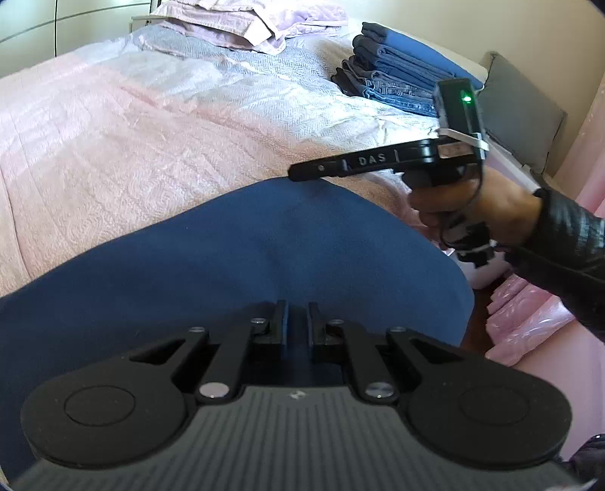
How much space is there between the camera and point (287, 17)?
27.23 inches

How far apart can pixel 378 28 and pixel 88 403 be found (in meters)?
0.791

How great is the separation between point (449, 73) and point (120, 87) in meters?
0.793

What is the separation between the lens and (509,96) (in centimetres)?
70.3

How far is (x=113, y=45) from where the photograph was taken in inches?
27.53

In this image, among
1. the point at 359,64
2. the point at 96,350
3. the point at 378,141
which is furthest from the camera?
the point at 359,64

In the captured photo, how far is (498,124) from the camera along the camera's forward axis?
0.770 metres

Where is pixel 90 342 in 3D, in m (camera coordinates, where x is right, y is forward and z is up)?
(-0.107, 0.110, -0.050)

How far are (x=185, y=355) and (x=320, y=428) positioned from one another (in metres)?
0.044

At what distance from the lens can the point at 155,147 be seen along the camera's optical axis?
27.6 cm

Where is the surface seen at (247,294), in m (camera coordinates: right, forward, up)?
(-0.029, 0.154, -0.028)

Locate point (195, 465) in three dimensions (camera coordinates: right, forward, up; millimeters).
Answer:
(-19, 37, -40)

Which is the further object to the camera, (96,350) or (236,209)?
(236,209)

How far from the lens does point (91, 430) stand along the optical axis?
3.8cm

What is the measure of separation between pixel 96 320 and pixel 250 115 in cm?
35.1

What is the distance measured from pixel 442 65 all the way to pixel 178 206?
0.701m

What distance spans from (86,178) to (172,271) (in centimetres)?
18.2

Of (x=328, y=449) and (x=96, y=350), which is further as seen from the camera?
(x=96, y=350)

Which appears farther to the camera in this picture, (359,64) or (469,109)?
(359,64)

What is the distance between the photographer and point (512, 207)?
0.211 metres

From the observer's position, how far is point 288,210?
0.213 m

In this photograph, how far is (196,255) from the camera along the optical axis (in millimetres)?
166

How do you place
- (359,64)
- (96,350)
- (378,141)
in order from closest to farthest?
1. (96,350)
2. (378,141)
3. (359,64)
